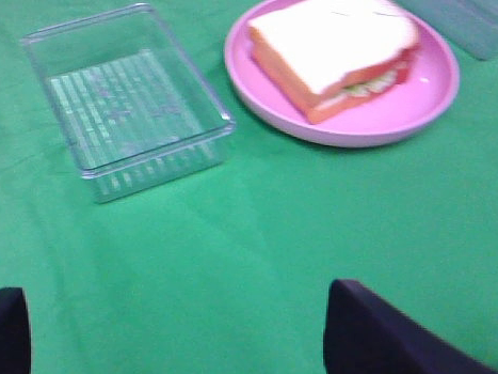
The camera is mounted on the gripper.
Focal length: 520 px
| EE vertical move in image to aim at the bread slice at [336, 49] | Up |
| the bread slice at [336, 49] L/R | Right |
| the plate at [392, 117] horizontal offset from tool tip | 0.206 metres to the right |
